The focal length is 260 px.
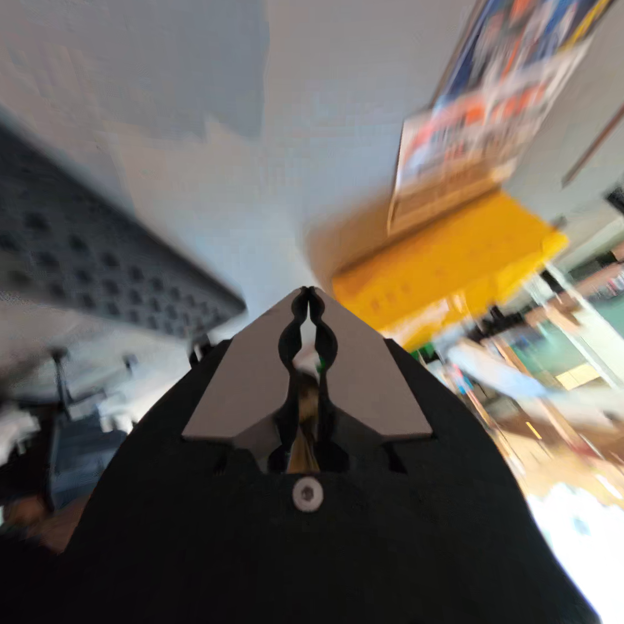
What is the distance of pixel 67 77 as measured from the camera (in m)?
0.120

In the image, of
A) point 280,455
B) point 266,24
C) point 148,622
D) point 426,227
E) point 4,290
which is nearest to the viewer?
point 148,622

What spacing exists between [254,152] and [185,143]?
0.145 feet

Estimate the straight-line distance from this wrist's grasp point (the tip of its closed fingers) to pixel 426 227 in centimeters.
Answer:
28.8

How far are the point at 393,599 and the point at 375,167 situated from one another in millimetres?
268

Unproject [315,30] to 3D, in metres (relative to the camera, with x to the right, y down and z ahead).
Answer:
(0.002, -0.151, 0.140)

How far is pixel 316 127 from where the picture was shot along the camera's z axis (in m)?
0.186

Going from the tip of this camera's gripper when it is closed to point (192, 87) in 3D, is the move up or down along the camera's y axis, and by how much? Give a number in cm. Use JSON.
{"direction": "up", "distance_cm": 10.8}

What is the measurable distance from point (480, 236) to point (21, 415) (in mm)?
2266

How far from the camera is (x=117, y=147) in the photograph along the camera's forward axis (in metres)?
0.151

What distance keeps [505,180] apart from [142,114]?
15.81 inches

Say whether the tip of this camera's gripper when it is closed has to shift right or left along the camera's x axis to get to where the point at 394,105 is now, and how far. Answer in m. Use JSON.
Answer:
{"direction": "right", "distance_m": 0.063}

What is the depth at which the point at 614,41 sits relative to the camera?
219 millimetres

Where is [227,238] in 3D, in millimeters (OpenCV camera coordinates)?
(-77, -68, 240)

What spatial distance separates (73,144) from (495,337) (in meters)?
4.701

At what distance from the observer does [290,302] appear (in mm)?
118

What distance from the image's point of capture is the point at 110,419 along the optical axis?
1633 mm

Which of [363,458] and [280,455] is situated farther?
[280,455]

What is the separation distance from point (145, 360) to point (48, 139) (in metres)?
1.993

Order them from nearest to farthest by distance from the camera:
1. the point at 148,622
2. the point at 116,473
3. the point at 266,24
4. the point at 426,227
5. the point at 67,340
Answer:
the point at 148,622
the point at 116,473
the point at 266,24
the point at 426,227
the point at 67,340

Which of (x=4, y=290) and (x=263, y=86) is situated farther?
(x=4, y=290)

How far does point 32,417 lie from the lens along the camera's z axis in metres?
1.473

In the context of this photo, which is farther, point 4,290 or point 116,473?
point 4,290

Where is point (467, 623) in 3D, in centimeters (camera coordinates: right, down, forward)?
(2.2, 4.4, 3.7)

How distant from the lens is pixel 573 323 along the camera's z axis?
7.682 ft

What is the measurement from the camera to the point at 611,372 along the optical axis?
4.424 m

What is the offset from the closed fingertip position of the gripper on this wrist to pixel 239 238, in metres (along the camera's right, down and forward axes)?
(-0.066, -0.056, 0.093)
